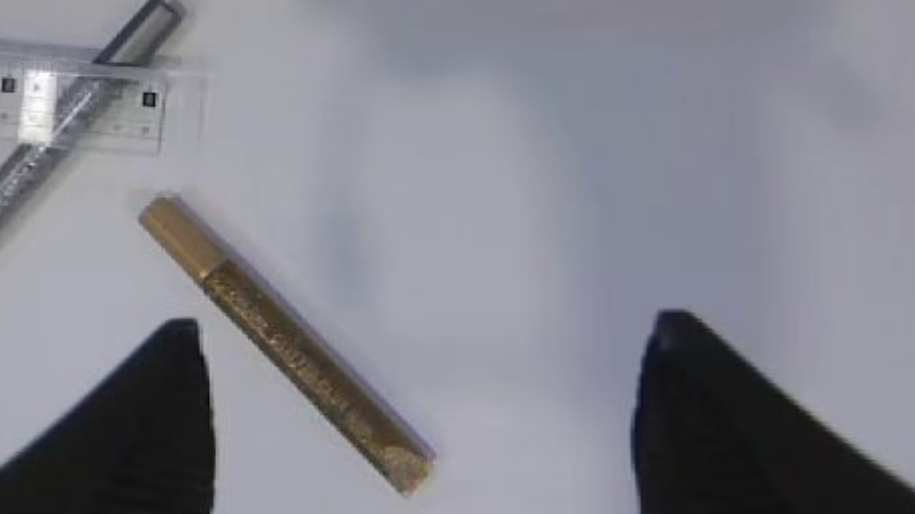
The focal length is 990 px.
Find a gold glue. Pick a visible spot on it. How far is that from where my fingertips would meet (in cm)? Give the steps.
Where the fingertips would meet: at (417, 342), depth ~ 12.1 cm
Gold glue: at (281, 347), depth ~ 33.0 cm
Ahead = object depth - fingertip depth = 33.0 - 12.1 = 20.9 cm
Right of the fingertips ~ -4.8 cm
Down from the fingertips ~ 4.5 cm
Total distance = sqrt(ahead**2 + right**2 + down**2) = sqrt(20.9**2 + (-4.8)**2 + 4.5**2) = 21.9 cm
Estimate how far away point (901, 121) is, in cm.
32.2
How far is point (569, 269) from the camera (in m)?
0.33
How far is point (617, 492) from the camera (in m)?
0.33
